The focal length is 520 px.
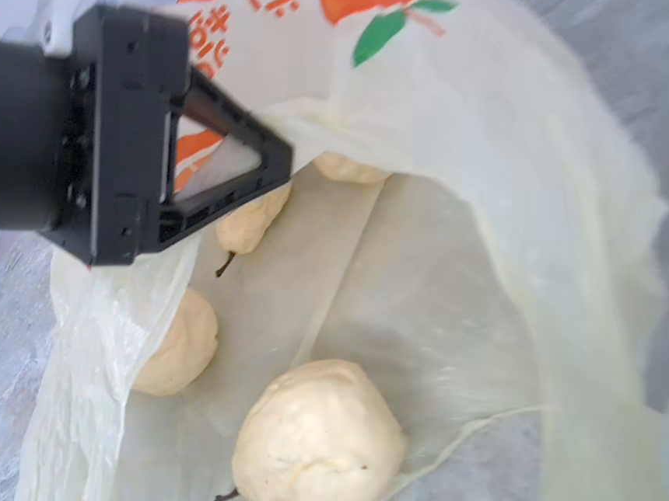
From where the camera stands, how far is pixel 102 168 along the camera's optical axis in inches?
5.26

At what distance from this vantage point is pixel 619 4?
376mm

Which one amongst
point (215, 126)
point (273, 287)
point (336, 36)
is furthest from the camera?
point (273, 287)

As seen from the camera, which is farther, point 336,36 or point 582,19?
point 582,19

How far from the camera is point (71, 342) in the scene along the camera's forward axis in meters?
0.204

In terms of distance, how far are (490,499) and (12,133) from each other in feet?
0.850

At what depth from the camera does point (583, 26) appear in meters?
0.378

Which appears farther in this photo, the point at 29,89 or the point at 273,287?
the point at 273,287

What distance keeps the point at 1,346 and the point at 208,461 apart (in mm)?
267

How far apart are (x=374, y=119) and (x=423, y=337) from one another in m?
0.148

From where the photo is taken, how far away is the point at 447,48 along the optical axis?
0.675ft

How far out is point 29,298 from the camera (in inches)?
17.79

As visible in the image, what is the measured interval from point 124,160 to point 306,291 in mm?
225

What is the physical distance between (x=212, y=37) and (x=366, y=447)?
0.642ft

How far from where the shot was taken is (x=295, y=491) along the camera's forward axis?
0.814 ft

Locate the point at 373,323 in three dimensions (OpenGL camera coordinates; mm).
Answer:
(19, -42, -332)

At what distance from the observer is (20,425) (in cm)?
38.7

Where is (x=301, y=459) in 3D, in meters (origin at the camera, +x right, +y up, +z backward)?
(-0.017, -0.091, -0.245)

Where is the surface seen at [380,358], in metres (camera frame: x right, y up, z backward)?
(0.022, -0.059, -0.321)

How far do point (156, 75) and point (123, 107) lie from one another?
13mm

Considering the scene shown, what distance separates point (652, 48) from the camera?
357 mm

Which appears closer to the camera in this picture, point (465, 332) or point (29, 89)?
point (29, 89)

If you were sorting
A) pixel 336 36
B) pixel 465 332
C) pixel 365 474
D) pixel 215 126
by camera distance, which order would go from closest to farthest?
1. pixel 215 126
2. pixel 336 36
3. pixel 365 474
4. pixel 465 332
